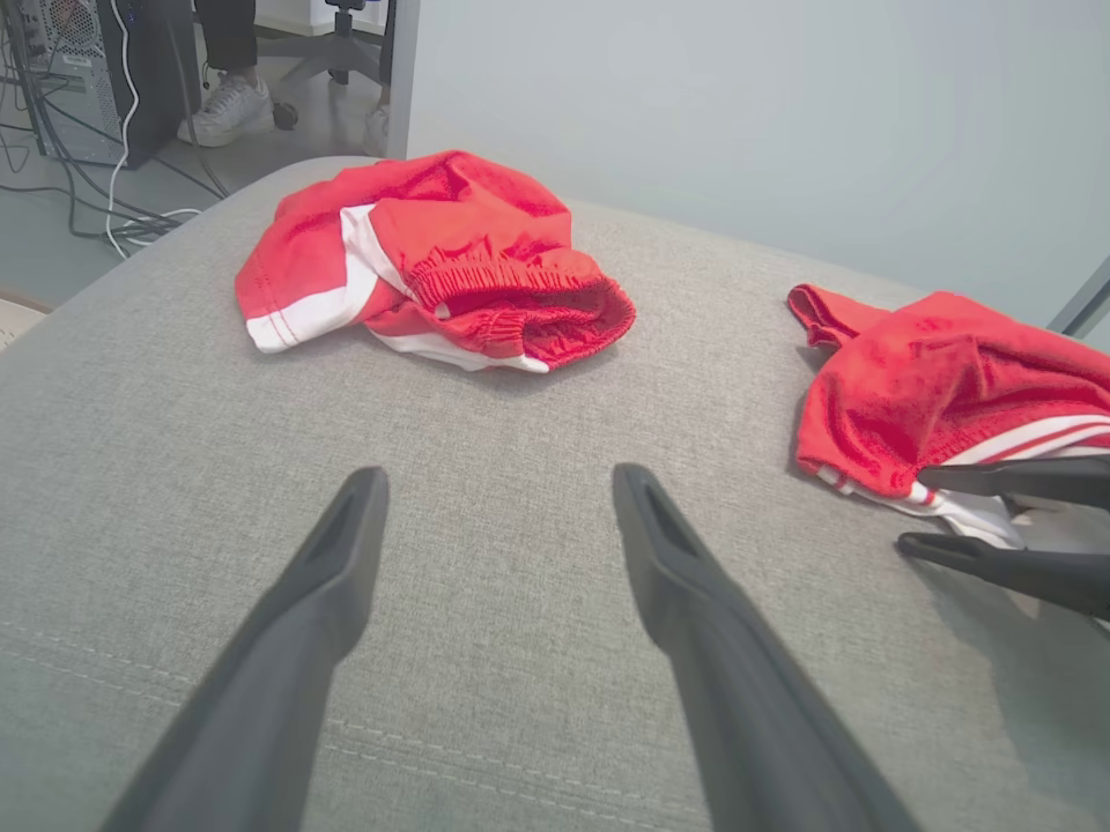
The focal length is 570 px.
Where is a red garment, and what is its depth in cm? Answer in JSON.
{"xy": [420, 250], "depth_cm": 26.9}
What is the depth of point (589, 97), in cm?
71.1
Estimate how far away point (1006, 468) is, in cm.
23.4
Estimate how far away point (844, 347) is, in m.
0.292
